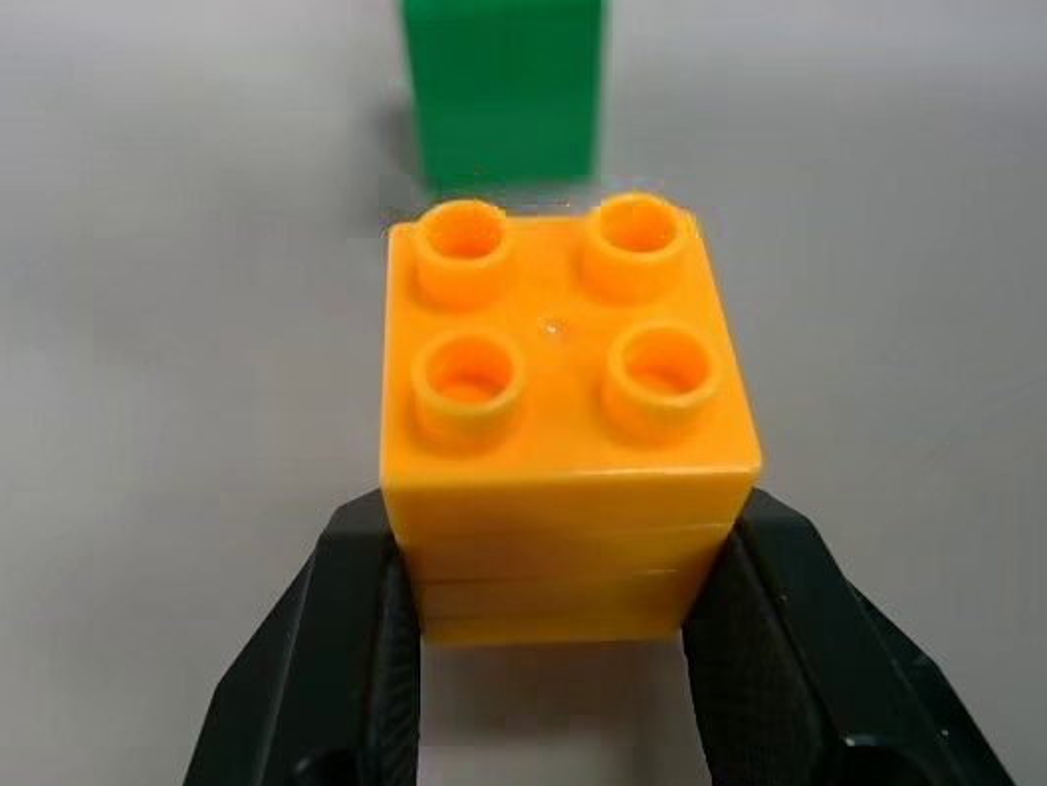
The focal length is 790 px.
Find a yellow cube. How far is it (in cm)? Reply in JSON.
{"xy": [564, 431], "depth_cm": 7.1}
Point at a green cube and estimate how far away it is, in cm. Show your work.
Position in the image: (502, 72)
Edges: (411, 97), (599, 97)
Span in pixels = 599 - 411 = 188 px
Real span ≈ 3.1 cm
Distance = focal length · real span / span in pixels = 790 · 3.1 / 188 = 13.0 cm
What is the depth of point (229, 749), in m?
0.061
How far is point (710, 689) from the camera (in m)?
0.083
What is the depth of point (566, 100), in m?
0.128
